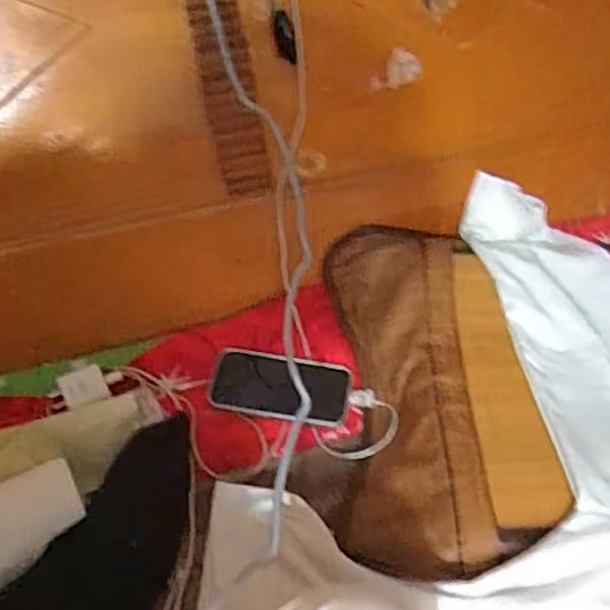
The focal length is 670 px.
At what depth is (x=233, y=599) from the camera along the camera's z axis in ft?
1.764

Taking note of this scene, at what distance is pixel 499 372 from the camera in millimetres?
661

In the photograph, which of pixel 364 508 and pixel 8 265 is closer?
pixel 364 508

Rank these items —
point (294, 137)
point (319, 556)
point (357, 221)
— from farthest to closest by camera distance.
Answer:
point (357, 221) > point (294, 137) > point (319, 556)

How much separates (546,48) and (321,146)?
0.268m

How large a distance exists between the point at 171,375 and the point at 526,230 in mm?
434

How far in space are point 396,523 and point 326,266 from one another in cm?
31.8

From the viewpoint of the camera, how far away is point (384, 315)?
720 mm

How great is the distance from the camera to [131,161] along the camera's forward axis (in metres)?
0.710

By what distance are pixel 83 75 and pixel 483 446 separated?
517mm

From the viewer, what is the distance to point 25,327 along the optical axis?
759 mm

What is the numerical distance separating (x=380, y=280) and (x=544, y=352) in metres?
0.191

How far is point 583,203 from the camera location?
32.55 inches

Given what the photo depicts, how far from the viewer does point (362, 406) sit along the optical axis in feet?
2.318

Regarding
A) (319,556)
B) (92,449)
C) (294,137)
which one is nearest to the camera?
(319,556)

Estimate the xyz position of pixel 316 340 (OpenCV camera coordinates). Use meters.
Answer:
(0.014, 0.042, 0.763)

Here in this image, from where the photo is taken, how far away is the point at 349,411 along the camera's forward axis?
70.8 centimetres

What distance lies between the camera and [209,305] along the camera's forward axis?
2.646ft

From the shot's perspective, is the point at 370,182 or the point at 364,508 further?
the point at 370,182

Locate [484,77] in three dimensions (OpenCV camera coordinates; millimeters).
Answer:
(200, -249, 742)

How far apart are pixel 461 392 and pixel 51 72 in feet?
1.626

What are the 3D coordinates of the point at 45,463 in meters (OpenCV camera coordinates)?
(-0.237, 0.147, 0.617)
